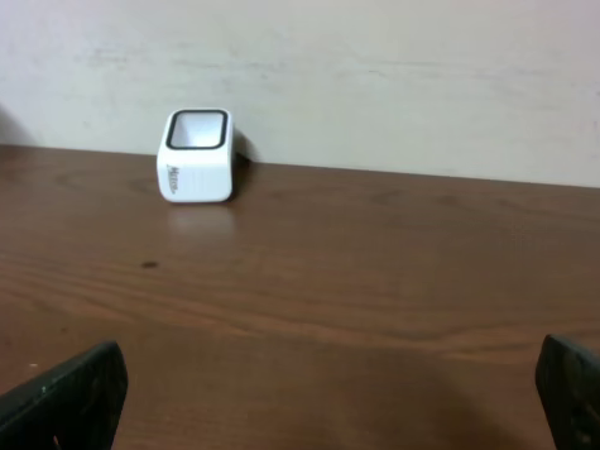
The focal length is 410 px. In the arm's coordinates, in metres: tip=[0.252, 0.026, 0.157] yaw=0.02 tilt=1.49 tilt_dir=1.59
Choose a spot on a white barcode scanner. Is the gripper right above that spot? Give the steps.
White barcode scanner: at (195, 153)
Spot straight below the gripper: below the image
Offset right in the image ≈ -0.153 m
Offset up in the image ≈ 0.395 m
Image right, in the arm's axes = (cos(yaw), sin(yaw)) = (cos(0.02), sin(0.02)) = (1.000, 0.020)
Image up, in the arm's axes = (-sin(yaw), cos(yaw)) = (-0.020, 1.000)
Move = offset right · image right + offset up · image up = -0.153 · (1.000, 0.020) + 0.395 · (-0.020, 1.000) = (-0.161, 0.392) m
Goal = tip + move = (0.252, 0.026) + (-0.161, 0.392) = (0.091, 0.418) m
Distance to move = √((-0.161)² + 0.392²) = 0.424 m
Lined up (within 0.02 m)? 0.424 ≥ 0.02, so no
